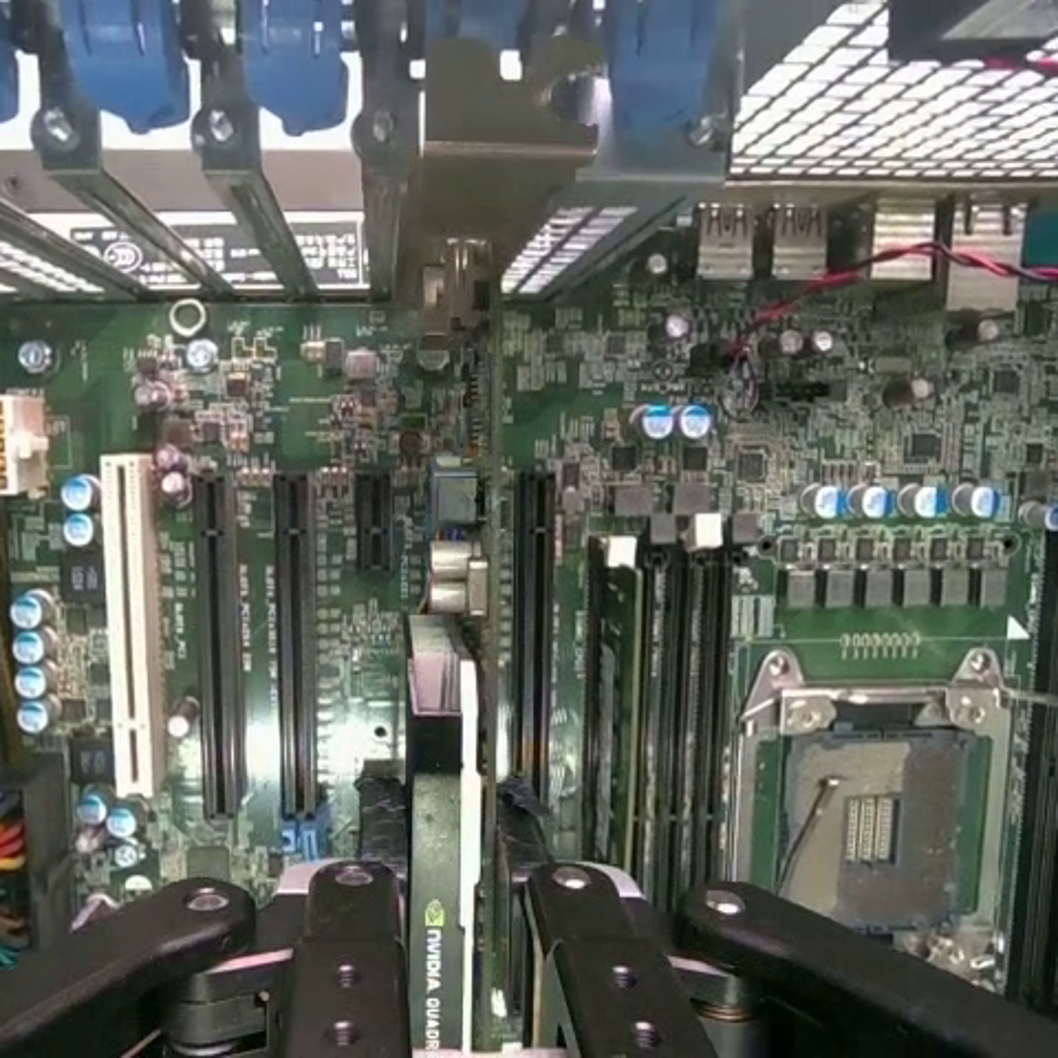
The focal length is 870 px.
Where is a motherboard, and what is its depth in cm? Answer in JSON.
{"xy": [739, 574], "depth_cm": 22.9}
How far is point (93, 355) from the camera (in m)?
0.218
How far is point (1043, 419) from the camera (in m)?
0.227
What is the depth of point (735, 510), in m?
0.227
